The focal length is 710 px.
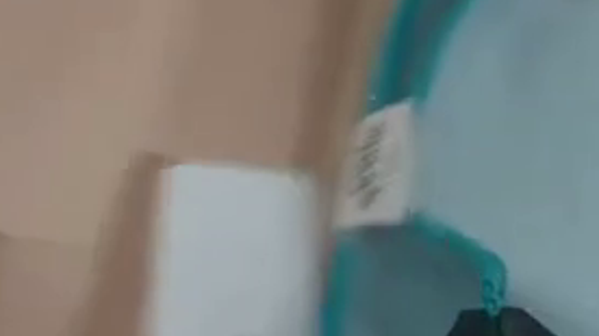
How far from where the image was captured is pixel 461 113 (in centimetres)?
18.4

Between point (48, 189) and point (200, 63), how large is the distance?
0.045m

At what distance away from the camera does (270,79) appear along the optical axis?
17.8 centimetres

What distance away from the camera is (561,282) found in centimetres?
17.1

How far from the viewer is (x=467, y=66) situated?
0.191 metres

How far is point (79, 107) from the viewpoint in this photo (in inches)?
6.52

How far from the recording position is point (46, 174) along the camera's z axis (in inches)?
6.25

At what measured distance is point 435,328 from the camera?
16.0cm

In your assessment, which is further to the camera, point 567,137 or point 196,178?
point 567,137

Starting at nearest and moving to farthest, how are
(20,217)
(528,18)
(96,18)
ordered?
(20,217), (96,18), (528,18)

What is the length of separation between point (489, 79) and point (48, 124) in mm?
110

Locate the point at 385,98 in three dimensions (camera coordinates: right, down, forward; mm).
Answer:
(22, -18, 181)

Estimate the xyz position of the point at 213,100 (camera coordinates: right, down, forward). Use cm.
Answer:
(-1.9, -1.5, 17.2)

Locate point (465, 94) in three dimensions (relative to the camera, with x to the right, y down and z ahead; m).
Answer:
(0.045, -0.020, 0.187)

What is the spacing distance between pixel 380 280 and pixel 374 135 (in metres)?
0.035

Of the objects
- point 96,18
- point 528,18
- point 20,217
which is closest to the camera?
point 20,217

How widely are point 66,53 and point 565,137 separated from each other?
127 millimetres

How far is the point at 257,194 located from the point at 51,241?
0.044 m

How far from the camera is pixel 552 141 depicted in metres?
0.186

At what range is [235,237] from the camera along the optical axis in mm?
161

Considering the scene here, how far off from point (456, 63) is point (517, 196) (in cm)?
4.0
